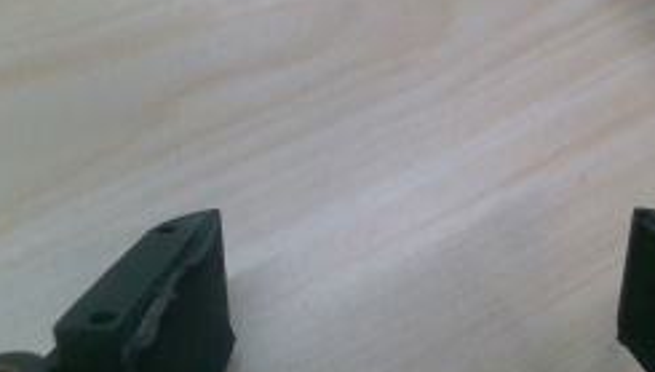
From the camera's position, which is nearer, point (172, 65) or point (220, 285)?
point (220, 285)

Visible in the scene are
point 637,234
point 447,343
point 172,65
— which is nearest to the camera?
point 637,234

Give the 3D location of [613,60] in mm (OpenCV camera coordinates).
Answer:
(79, -35, 156)

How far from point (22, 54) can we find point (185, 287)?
92 millimetres

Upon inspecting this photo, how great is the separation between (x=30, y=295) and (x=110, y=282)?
0.170 feet

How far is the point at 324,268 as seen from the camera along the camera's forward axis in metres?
0.122

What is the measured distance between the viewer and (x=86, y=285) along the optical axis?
11.7cm

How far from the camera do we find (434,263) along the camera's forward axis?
0.125 meters

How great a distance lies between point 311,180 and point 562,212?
5.9 cm

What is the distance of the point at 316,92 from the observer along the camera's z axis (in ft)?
0.468

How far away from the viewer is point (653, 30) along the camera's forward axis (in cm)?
16.3

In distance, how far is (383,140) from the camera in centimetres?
13.8

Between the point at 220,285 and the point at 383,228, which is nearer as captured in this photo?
the point at 220,285

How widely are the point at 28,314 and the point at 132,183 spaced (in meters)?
0.033

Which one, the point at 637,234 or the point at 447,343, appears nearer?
the point at 637,234

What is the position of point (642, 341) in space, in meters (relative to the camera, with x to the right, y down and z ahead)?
(0.050, 0.025, 0.088)

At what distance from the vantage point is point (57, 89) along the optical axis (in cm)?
13.7

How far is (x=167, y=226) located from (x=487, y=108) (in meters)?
0.089

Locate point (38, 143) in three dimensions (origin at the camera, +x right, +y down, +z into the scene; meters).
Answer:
(-0.062, -0.009, 0.130)

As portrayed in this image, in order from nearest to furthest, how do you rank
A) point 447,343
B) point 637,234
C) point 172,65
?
point 637,234
point 447,343
point 172,65

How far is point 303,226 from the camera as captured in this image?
12.6 cm

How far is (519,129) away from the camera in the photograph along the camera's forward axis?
0.143 meters
